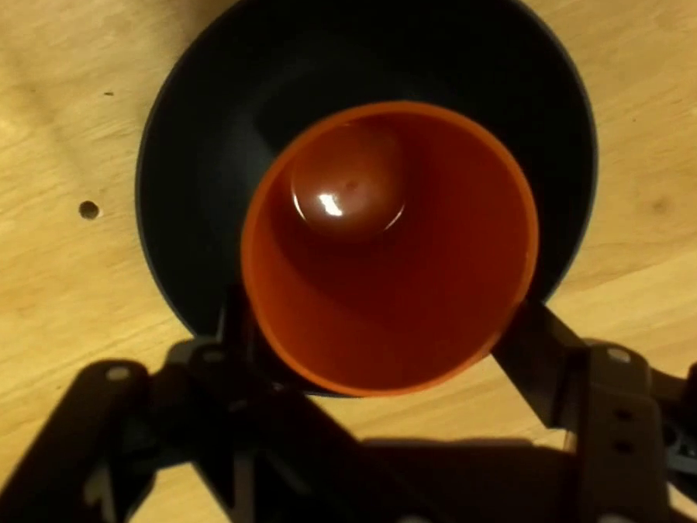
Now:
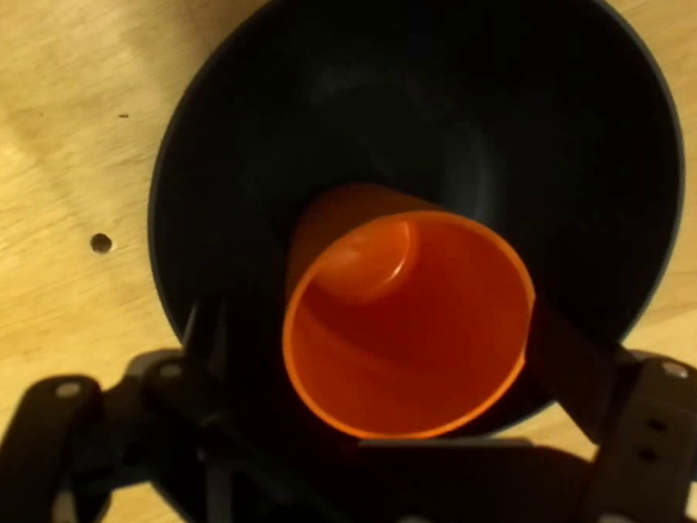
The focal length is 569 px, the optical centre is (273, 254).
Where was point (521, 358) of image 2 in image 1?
moved
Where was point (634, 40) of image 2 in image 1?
[551, 42]
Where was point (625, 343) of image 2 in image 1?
[558, 308]
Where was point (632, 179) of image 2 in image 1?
[554, 161]
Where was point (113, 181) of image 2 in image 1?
[99, 154]
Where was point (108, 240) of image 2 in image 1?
[96, 208]
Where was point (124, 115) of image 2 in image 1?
[109, 93]
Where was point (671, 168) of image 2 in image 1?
[583, 153]
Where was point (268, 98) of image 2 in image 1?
[240, 82]
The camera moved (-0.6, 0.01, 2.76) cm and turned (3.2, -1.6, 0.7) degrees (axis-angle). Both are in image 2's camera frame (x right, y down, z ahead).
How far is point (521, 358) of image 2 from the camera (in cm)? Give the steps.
In image 1: it moved, so can't triangulate
Depth ≈ 16.4 cm
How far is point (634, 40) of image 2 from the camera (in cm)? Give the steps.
In image 1: (551, 42)
Lens distortion: small
Without the rotation = (551, 42) rotated by (-3.2, 1.6, -0.7) degrees = (563, 71)
Disparity in x = 563 - 634 = -71 px
Pixels from centre = 563 - 273 = 290 px
Depth = (focal length * move right - pixels from centre * move ahead) / disparity = (569 * (-0.6) - 290 * 2.76) / (-71) = (-341.4 - 800.4) / (-71) = -1141.8 / (-71) = 16.1 cm
